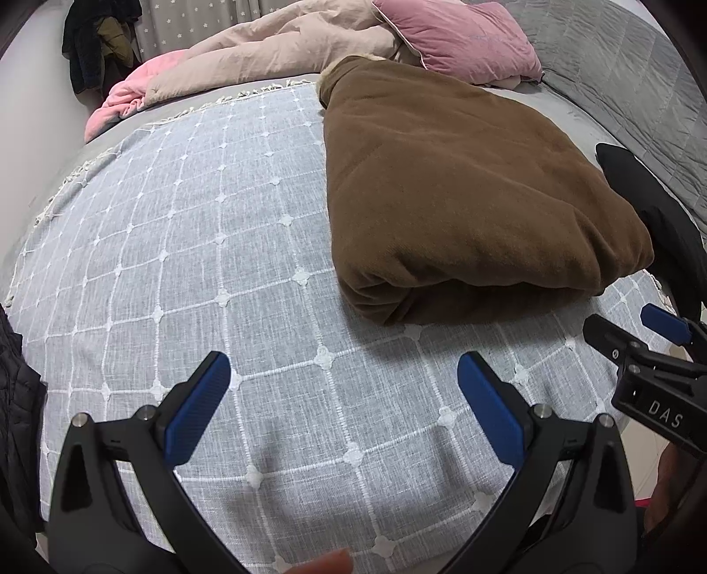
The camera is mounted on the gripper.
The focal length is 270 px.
The z-distance from the camera to the spot at (549, 399) is 13.1 centimeters.
The image puts the spot at (425, 323) at a depth of 16.7 centimeters.
As for the spot at (165, 84) and the grey white-checked bedspread @ (199, 265), the farther away is the spot at (165, 84).
